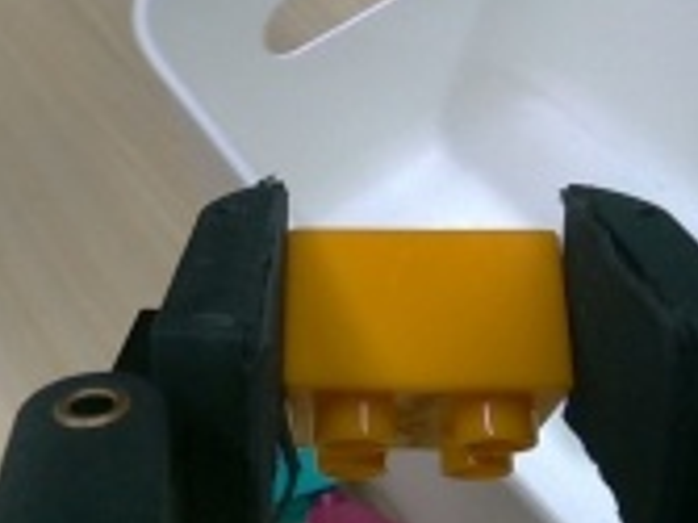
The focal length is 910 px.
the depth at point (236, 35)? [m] Point (236, 35) sits about 0.264 metres away.
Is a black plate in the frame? No.
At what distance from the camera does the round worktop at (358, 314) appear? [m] I can't answer that: there isn't a round worktop in the photo.
